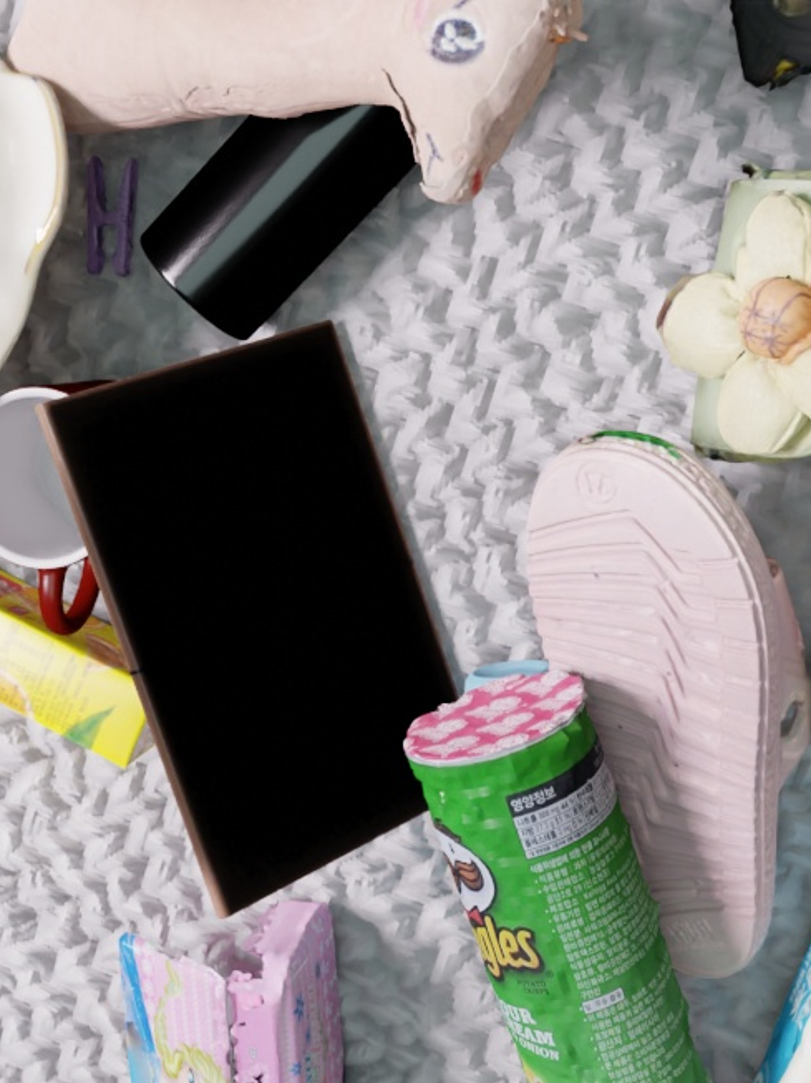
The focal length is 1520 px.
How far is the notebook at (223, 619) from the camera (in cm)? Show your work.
Edge pixels: (177, 362), (347, 854)
Physical span ~ 21.1 cm
Apparent span = sqrt((347 - 177)**2 + (854 - 362)**2) = 521 px
Distance = focal length * physical span / apparent span = 1520 * 21.1 / 521 = 61.6 cm
